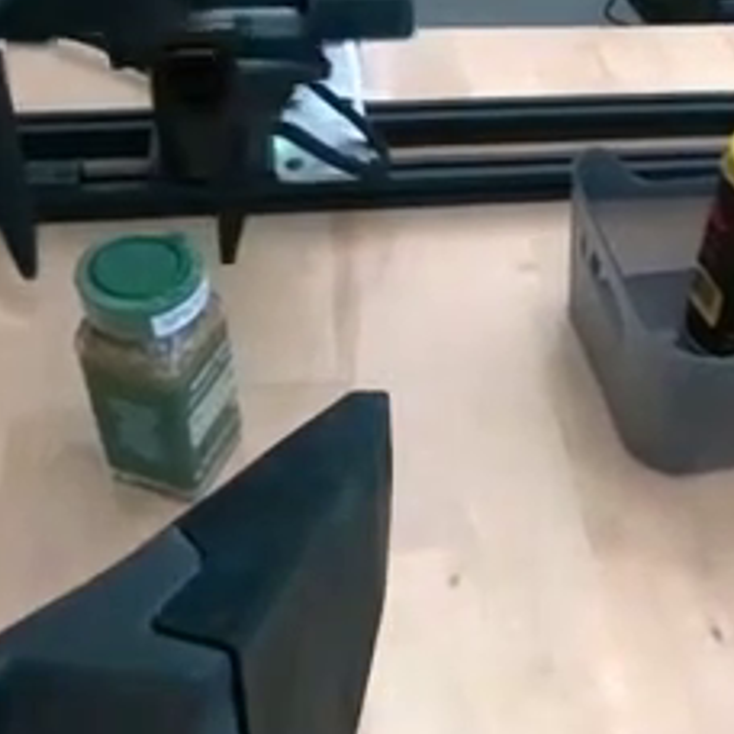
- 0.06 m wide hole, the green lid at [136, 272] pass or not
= Yep
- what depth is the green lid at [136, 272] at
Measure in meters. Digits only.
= 0.367
